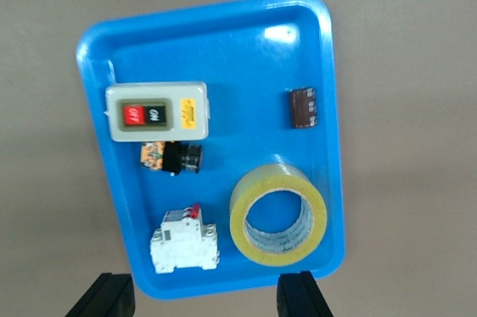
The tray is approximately 264 millimetres in width.
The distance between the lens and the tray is 333 millimetres.
